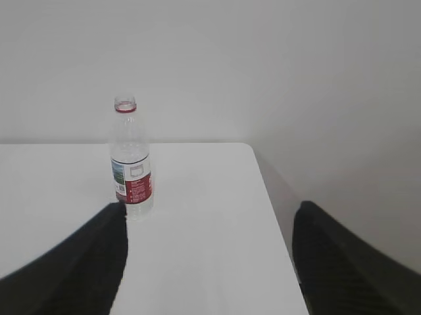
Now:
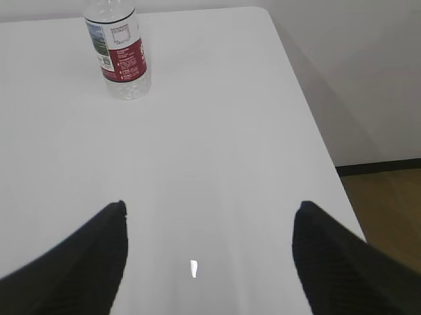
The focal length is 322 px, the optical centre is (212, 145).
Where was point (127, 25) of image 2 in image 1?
[142, 164]
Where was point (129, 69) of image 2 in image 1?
[138, 194]
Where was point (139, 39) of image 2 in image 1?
[149, 173]
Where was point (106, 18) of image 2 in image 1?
[128, 160]
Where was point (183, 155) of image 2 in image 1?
[174, 270]
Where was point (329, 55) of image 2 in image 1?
[304, 182]
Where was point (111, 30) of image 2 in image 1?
[130, 168]
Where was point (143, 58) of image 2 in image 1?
[150, 185]
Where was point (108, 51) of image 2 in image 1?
[125, 182]
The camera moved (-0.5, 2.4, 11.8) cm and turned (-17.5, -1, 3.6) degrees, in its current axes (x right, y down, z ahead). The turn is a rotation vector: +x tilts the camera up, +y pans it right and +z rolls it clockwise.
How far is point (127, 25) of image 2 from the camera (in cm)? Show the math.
Match in image 1: (142, 164)
Lens distortion: small
Without the rotation = (142, 164) rotated by (17.5, 1, -3.6) degrees = (144, 69)
Disparity in y = 69 − 25 = 44 px
Pixels from centre = 69 − 145 = -76 px
Depth = (focal length × move down − pixels from centre × move ahead) / disparity = (322 × 2.4 − (-76) × 11.8) / 44 = (772.8 − (-896.8)) / 44 = 1669.6 / 44 = 37.9 cm
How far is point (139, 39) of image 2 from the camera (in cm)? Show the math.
Match in image 1: (149, 173)
Lens distortion: small
Without the rotation = (149, 173) rotated by (17.5, 1, -3.6) degrees = (153, 77)
Disparity in y = 77 − 39 = 38 px
Pixels from centre = 77 − 145 = -68 px
Depth = (focal length × move down − pixels from centre × move ahead) / disparity = (322 × 2.4 − (-68) × 11.8) / 38 = (772.8 − (-802.4)) / 38 = 1575.2 / 38 = 41.5 cm
